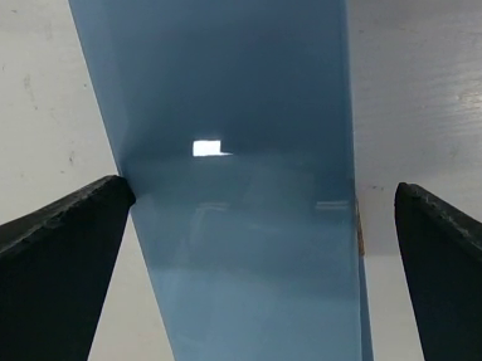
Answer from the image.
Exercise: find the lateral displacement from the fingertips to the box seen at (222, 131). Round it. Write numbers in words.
One centimetre left.

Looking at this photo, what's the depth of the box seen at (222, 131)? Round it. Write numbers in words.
Fourteen centimetres.

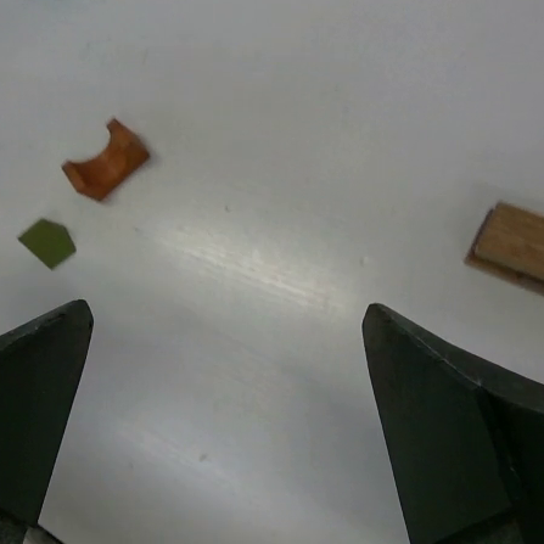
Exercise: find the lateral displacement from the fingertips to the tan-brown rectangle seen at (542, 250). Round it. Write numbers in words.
Seventeen centimetres right.

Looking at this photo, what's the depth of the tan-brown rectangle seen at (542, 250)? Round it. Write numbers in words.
Twenty-five centimetres.

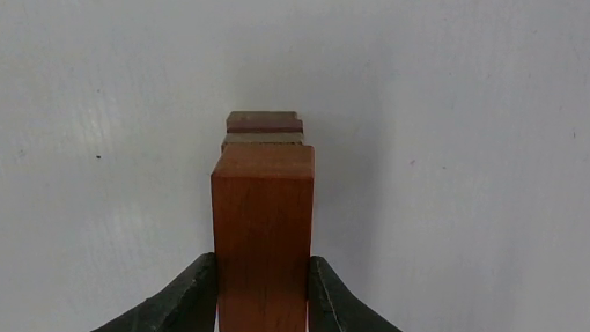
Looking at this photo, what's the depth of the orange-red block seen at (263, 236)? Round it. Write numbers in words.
Fourteen centimetres.

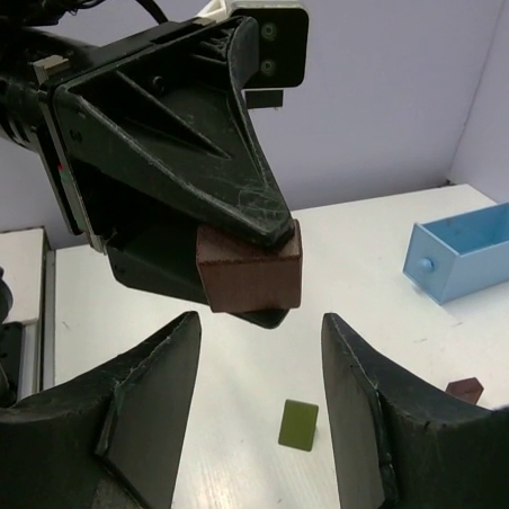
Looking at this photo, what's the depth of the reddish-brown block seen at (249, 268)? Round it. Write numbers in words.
Thirteen centimetres.

